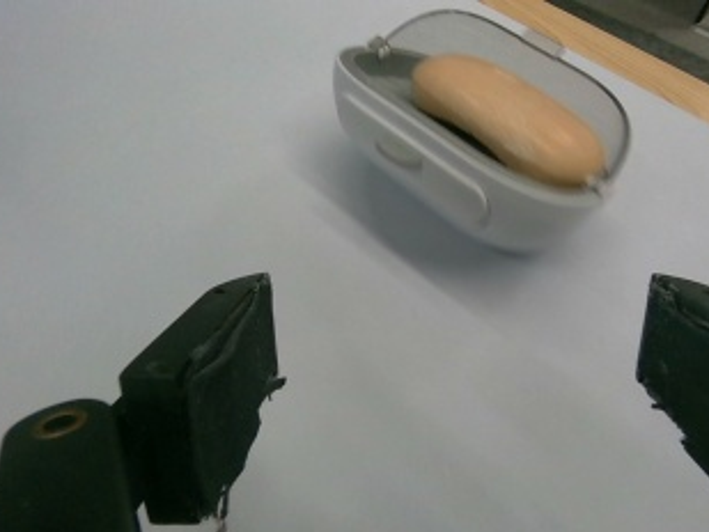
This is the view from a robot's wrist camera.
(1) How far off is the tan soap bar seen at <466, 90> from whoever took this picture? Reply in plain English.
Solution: 19 cm, roughly.
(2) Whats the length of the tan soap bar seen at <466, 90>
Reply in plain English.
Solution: around 8 cm
